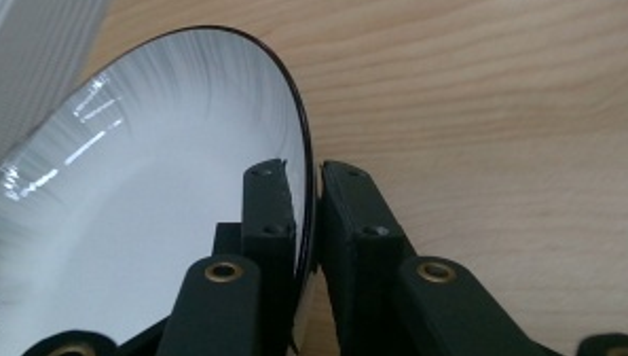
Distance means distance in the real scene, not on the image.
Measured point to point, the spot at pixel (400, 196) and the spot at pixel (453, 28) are 7.6 cm apart.
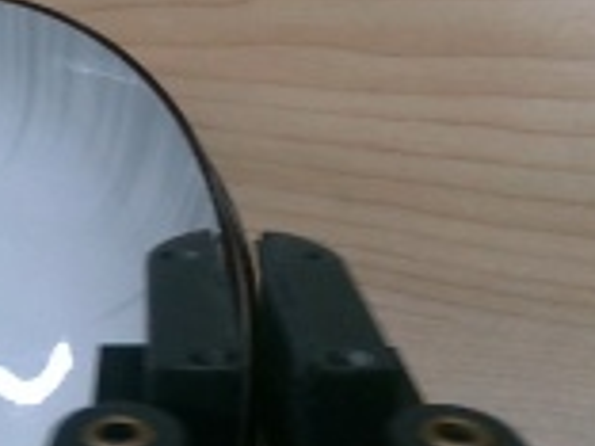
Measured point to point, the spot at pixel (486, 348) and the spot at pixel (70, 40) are 9.5 cm apart.
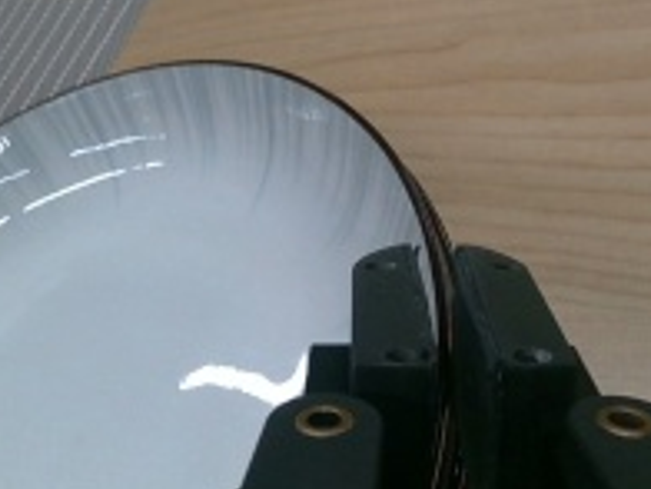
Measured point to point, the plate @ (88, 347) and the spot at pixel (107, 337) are 0.6 cm apart.
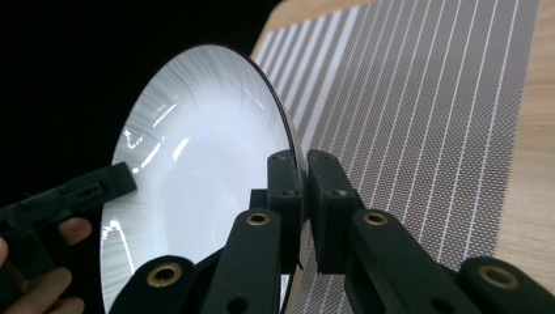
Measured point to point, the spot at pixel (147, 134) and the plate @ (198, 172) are 5.4 cm apart.
